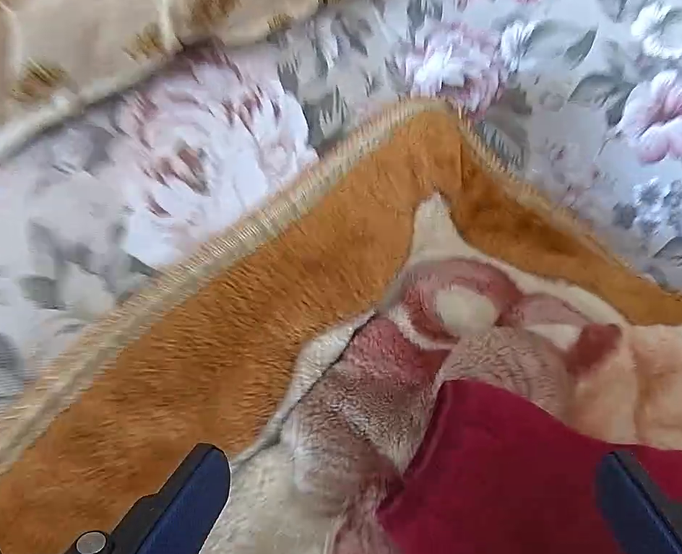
Question: Locate any blanket with one point.
Answer: <142, 366>

Question: Distance of the spot at <128, 243> relative to the spot at <191, 277>? Measure in m. Leave out the unit.
Answer: 0.031

